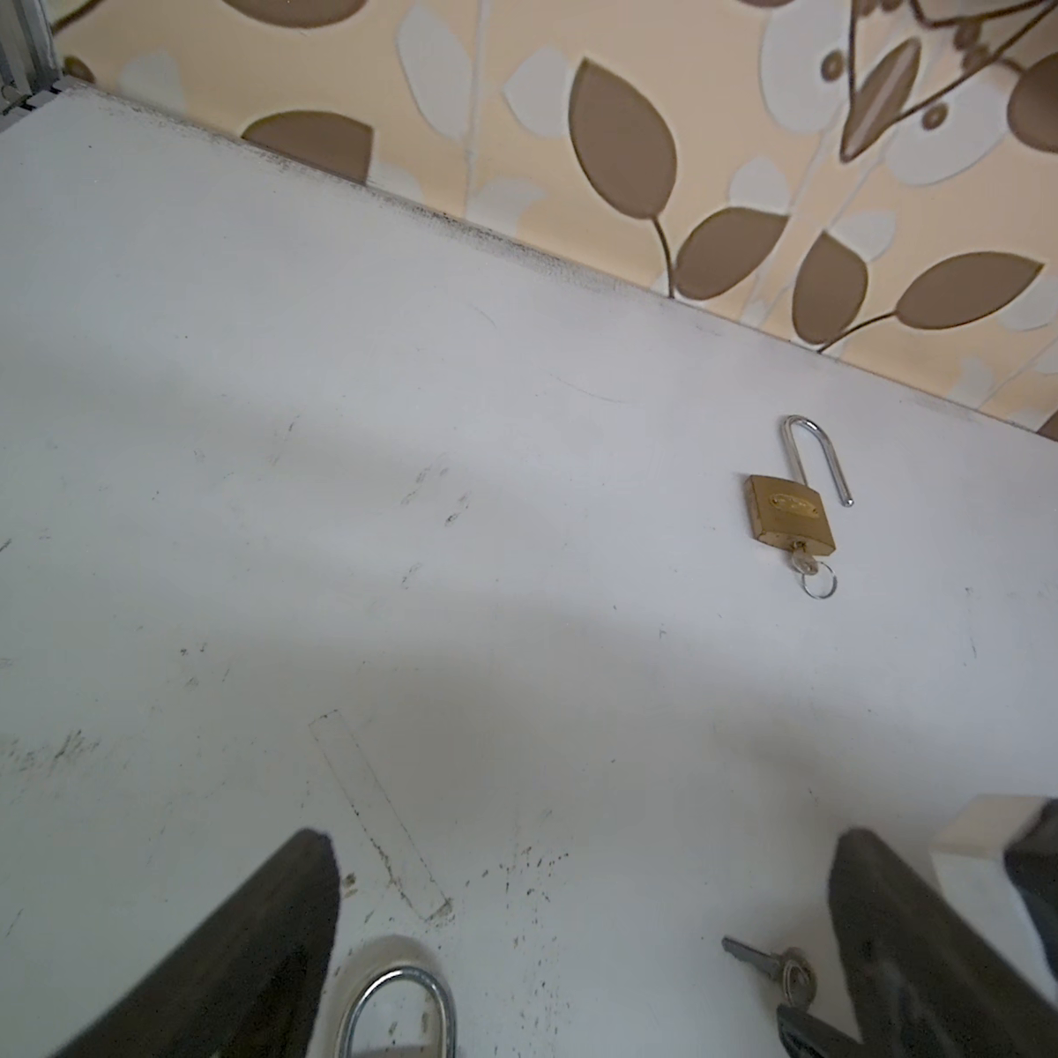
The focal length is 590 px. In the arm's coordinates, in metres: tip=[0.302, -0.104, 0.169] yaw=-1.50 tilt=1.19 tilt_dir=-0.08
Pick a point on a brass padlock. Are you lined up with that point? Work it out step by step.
Brass padlock: pixel (786, 509)
Where the gripper would land if it went straight down: (427, 971)
Gap right in the picture: about 0.190 m
Gap up in the picture: about 0.234 m
Picture right, in the arm's axes = (cos(yaw), sin(yaw)) = (cos(-1.50), sin(-1.50)) = (0.071, -0.997)
Picture up, in the arm's axes = (-sin(yaw), cos(yaw)) = (0.997, 0.071)
Move = gap right * picture right + gap up * picture up = 0.190 * (0.071, -0.997) + 0.234 * (0.997, 0.071) = (0.247, -0.173) m
Target = tip + move = (0.302, -0.104) + (0.247, -0.173) = (0.549, -0.277) m
Length of the move = sqrt(0.247^2 + (-0.173)^2) = 0.302 m
Lined up (within 0.02 m)? 0.302 >= 0.02, so no
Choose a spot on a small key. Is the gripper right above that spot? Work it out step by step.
Small key: pixel (786, 967)
Where the gripper would land if it went straight down: (427, 971)
Gap right in the picture: about 0.148 m
Gap up in the picture: about 0.004 m
Picture right, in the arm's axes = (cos(yaw), sin(yaw)) = (cos(-1.50), sin(-1.50)) = (0.071, -0.997)
Picture up, in the arm's axes = (-sin(yaw), cos(yaw)) = (0.997, 0.071)
Move = gap right * picture right + gap up * picture up = 0.148 * (0.071, -0.997) + 0.004 * (0.997, 0.071) = (0.014, -0.147) m
Target = tip + move = (0.302, -0.104) + (0.014, -0.147) = (0.316, -0.251) m
Length of the move = sqrt(0.014^2 + (-0.147)^2) = 0.148 m
Lined up (within 0.02 m)? 0.148 >= 0.02, so no
